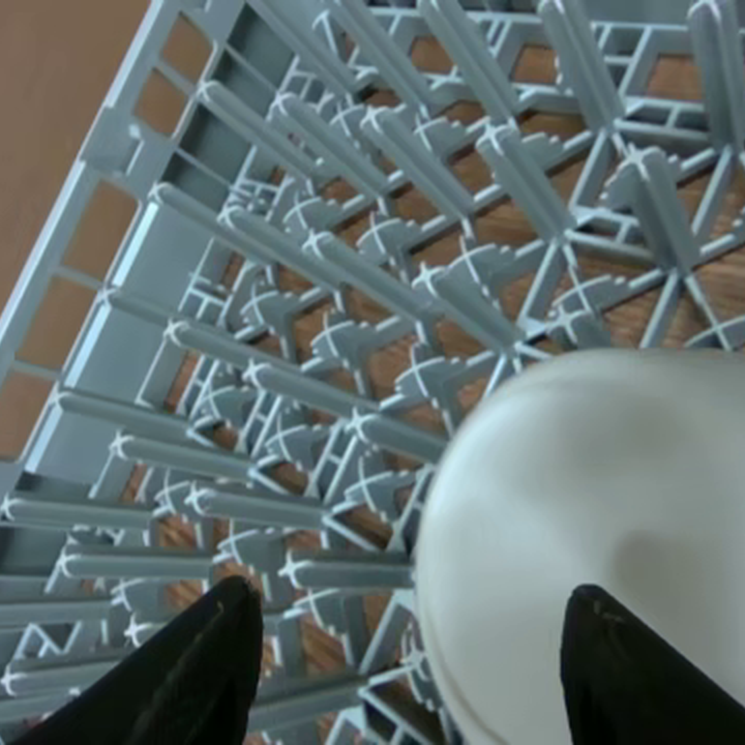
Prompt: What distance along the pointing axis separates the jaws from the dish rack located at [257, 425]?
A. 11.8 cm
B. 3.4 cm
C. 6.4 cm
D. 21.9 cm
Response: D.

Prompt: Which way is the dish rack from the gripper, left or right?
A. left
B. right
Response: A.

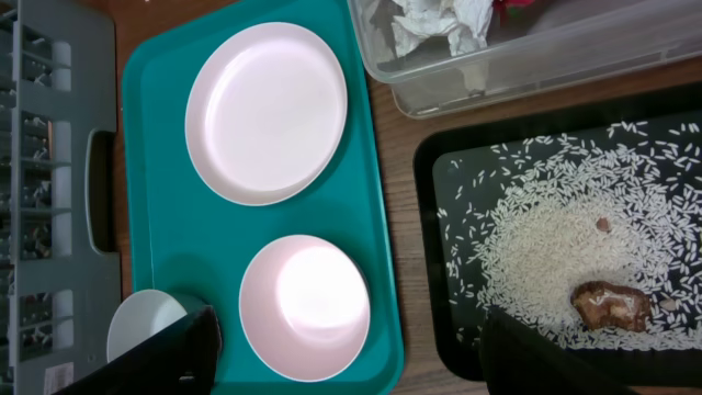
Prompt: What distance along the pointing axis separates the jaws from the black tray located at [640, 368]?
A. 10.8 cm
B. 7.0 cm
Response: A.

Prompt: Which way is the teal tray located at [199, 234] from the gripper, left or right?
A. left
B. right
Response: A.

